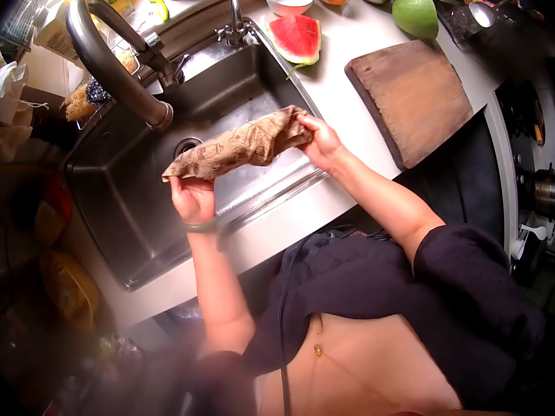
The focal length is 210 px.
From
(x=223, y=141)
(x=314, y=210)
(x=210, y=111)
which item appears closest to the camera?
(x=223, y=141)

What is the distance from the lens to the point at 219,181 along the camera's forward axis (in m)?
0.65

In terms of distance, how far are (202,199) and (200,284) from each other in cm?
15.3

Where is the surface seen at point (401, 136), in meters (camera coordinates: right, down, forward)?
(0.282, -0.158, 0.406)

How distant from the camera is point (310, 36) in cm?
33.4

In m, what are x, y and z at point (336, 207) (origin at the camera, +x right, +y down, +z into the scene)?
(0.130, -0.001, 0.463)

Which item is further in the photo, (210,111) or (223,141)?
(210,111)

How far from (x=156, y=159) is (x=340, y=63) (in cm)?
62.0

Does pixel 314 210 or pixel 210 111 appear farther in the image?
pixel 210 111

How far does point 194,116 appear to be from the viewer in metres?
0.62

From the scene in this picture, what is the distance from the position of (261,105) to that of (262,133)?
0.35 metres

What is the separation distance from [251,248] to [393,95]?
0.47 m

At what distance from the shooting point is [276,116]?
326 millimetres

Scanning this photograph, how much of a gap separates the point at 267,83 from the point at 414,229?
55.4cm

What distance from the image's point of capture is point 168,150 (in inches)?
24.65

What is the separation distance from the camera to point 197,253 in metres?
0.35

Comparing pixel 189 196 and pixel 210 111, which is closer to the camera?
pixel 189 196

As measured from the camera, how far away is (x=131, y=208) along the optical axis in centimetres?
62.3

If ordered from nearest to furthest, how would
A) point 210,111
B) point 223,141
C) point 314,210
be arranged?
1. point 223,141
2. point 314,210
3. point 210,111

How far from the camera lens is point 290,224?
1.514ft

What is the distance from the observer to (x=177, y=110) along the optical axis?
1.819 ft

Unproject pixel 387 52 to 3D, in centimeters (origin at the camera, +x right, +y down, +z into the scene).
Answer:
(27.0, -37.5, 36.6)

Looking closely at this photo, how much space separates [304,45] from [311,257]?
1.375 feet
